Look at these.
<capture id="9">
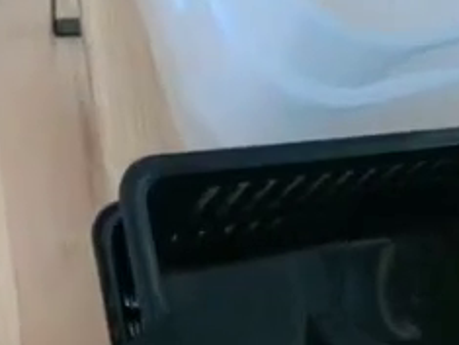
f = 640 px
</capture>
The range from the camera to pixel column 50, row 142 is 360 millimetres.
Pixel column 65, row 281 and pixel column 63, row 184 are 55 millimetres apart.
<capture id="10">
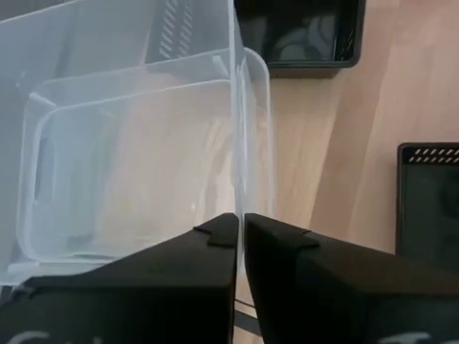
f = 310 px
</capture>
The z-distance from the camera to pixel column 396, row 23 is 393 millimetres.
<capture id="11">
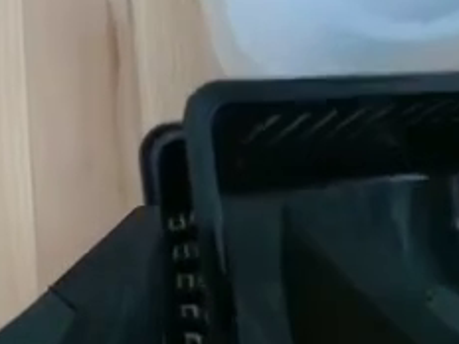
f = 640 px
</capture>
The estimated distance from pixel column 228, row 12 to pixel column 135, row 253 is 142 millimetres.
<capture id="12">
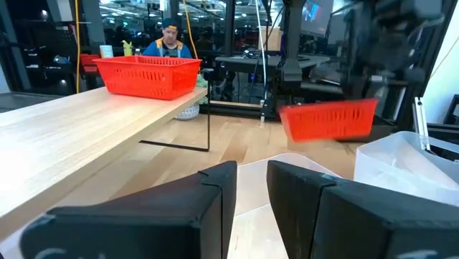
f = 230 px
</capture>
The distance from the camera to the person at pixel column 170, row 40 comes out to 2357 millimetres.
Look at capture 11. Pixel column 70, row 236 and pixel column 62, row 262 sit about 14 millimetres from each other.
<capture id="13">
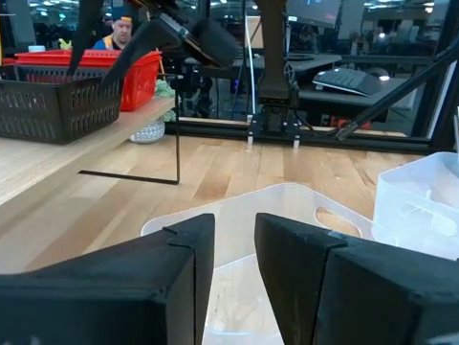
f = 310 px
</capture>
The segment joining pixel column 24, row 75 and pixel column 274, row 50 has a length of 428 millimetres.
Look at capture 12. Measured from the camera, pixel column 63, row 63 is 2154 millimetres away.
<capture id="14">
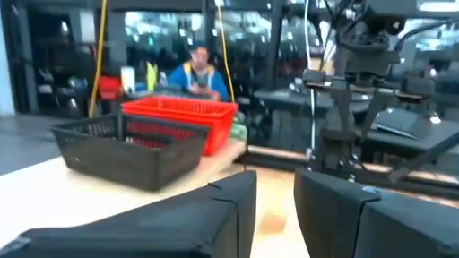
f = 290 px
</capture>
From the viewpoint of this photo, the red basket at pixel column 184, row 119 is 419 millimetres away.
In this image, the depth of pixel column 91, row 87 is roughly 2348 millimetres.
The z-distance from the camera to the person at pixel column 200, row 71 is 2772 millimetres.
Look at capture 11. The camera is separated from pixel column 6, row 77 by 340 millimetres.
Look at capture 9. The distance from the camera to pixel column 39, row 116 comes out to 364 millimetres.
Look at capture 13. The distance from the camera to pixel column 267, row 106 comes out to 739 millimetres.
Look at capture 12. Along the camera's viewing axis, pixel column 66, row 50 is 2083 millimetres out.
